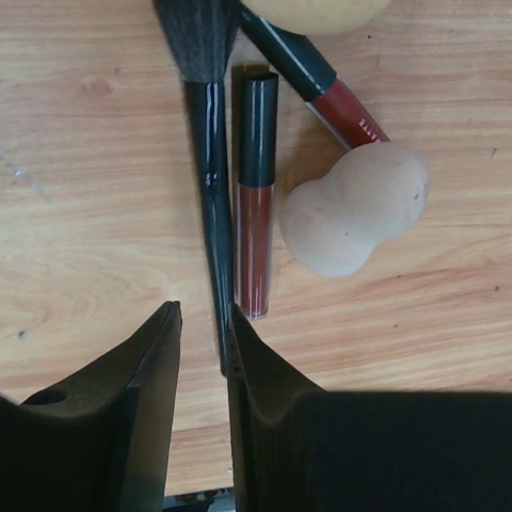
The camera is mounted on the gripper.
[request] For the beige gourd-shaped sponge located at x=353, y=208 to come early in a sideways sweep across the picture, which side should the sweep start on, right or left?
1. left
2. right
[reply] 2
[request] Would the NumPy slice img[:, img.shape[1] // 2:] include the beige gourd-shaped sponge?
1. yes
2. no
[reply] 1
